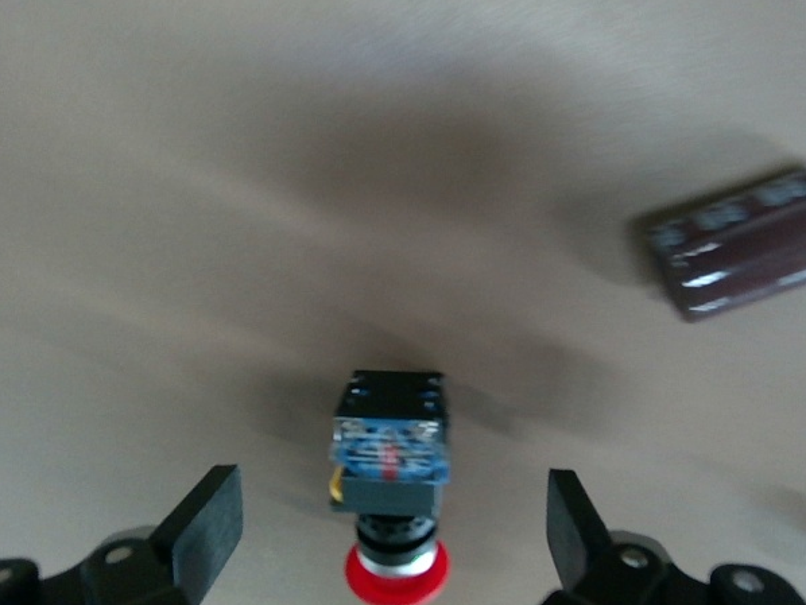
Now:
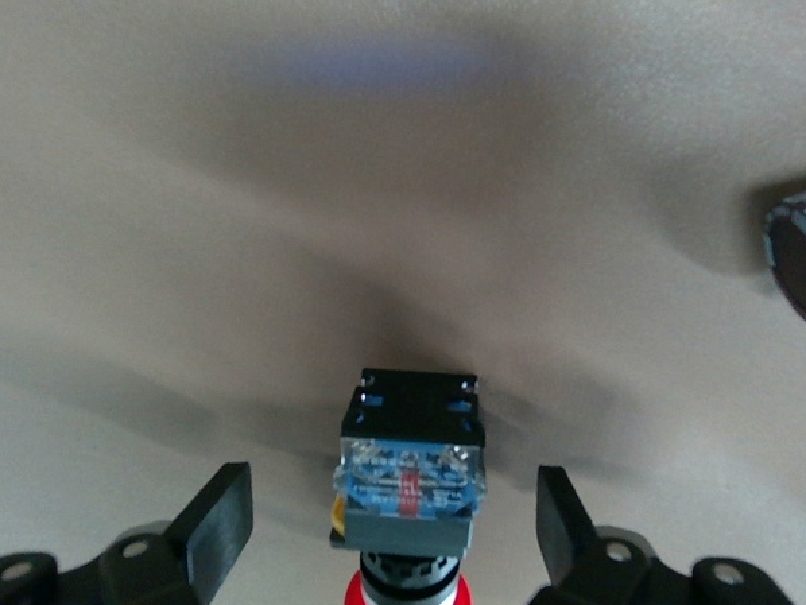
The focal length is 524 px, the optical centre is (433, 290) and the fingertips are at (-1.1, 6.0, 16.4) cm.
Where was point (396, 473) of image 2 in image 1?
[378, 445]
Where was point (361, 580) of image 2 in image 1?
[357, 542]
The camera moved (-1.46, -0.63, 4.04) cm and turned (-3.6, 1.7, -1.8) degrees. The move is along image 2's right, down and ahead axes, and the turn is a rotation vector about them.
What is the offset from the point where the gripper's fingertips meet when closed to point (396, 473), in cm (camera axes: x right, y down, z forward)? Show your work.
Match in image 1: (378, 445)
Lens distortion: small
Corrected for the turn = (378, 445) rotated by (3.6, -1.7, 1.8) degrees = (359, 408)
Parallax in y = 408 - 473 = -65 px
Pixels from centre = 408 - 290 = 118 px
Depth = (focal length × move down - pixels from centre × move ahead) / parallax = (524 × (-0.63) - 118 × 4.04) / (-65) = (-330.12 - 476.72) / (-65) = -806.84 / (-65) = 12.4 cm
Right of the camera = (x - centre x) × depth / focal length = (396 - 433) × 12.4 / 524 = -0.9 cm
Down from the camera = (y - centre y) × depth / focal length = (473 - 290) × 12.4 / 524 = 4.3 cm
Offset = (right, down, depth) - fingertips = (-0.9, 4.3, 12.4) - (-1.1, 6.0, 16.4) = (0.2, -1.7, -4.0) cm
Is that point where the fingertips would close? no
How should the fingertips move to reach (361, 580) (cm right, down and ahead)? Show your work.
Match in image 1: (357, 542)
Lens distortion: small
Corrected for the turn = (357, 542) rotated by (3.6, -1.7, 1.8) degrees = (336, 501)
Parallax in y = 501 - 580 = -79 px
Pixels from centre = 501 - 290 = 211 px
Depth = (focal length × move down - pixels from centre × move ahead) / parallax = (524 × (-0.63) - 211 × 4.04) / (-79) = (-330.12 - 852.44) / (-79) = -1182.56 / (-79) = 15.0 cm
Right of the camera = (x - centre x) × depth / focal length = (361 - 433) × 15.0 / 524 = -2.1 cm
Down from the camera = (y - centre y) × depth / focal length = (580 - 290) × 15.0 / 524 = 8.3 cm
Offset = (right, down, depth) - fingertips = (-2.1, 8.3, 15.0) - (-1.1, 6.0, 16.4) = (-1.0, 2.3, -1.4) cm
Is that point where the fingertips would close? no
